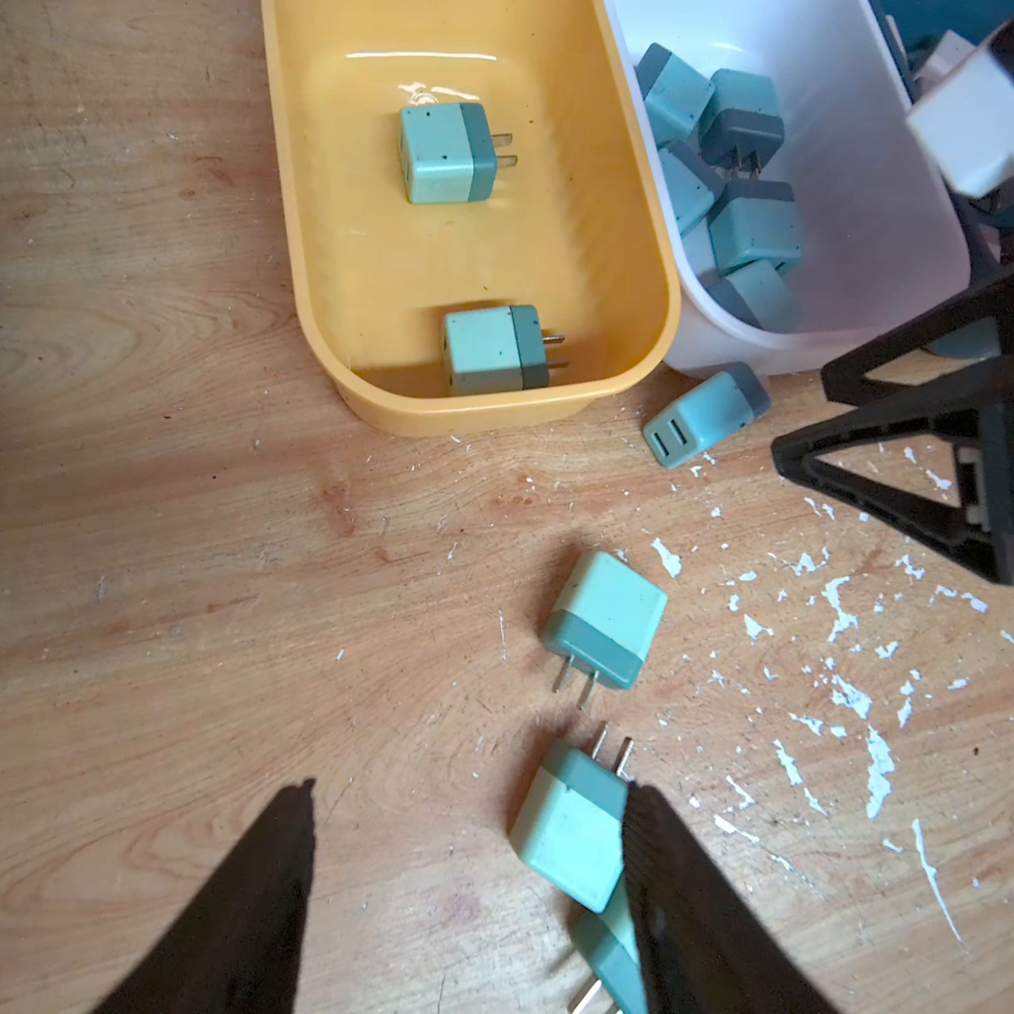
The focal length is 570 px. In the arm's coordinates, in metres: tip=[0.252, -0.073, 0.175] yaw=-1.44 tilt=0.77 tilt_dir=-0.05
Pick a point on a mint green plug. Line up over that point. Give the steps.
Mint green plug: at (567, 825)
Spot straight below the gripper: (401, 726)
Error right in the image ≈ 0.064 m
Error up in the image ≈ -0.035 m
Image right, in the arm's axes = (cos(yaw), sin(yaw)) = (cos(-1.44), sin(-1.44)) = (0.130, -0.991)
Image up, in the arm's axes = (-sin(yaw), cos(yaw)) = (0.991, 0.130)
Move = error right × image right + error up × image up = 0.064 × (0.130, -0.991) + (-0.035) × (0.991, 0.130) = (-0.026, -0.068) m
New position = tip + move = (0.252, -0.073) + (-0.026, -0.068) = (0.226, -0.141) m
Length of the move = √((-0.026)² + (-0.068)²) = 0.073 m
Lined up to begin with (within 0.02 m)? 0.073 ≥ 0.02, so no
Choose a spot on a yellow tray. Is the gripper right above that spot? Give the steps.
Yellow tray: at (567, 248)
Spot straight below the gripper: (401, 726)
Error right in the image ≈ 0.086 m
Error up in the image ≈ 0.234 m
Image right, in the arm's axes = (cos(yaw), sin(yaw)) = (cos(-1.44), sin(-1.44)) = (0.130, -0.991)
Image up, in the arm's axes = (-sin(yaw), cos(yaw)) = (0.991, 0.130)
Move = error right × image right + error up × image up = 0.086 × (0.130, -0.991) + 0.234 × (0.991, 0.130) = (0.243, -0.055) m
New position = tip + move = (0.252, -0.073) + (0.243, -0.055) = (0.495, -0.128) m
Length of the move = √(0.243² + (-0.055)²) = 0.249 m
Lined up (within 0.02 m)? 0.249 ≥ 0.02, so no
